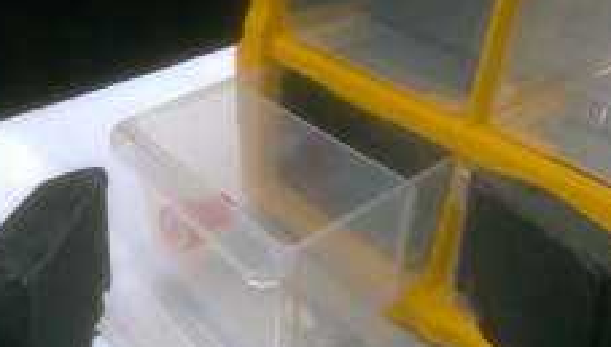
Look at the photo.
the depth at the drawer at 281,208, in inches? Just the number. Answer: 12.9
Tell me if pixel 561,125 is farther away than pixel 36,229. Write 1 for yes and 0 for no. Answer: 1
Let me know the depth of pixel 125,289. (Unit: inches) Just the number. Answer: 12.5
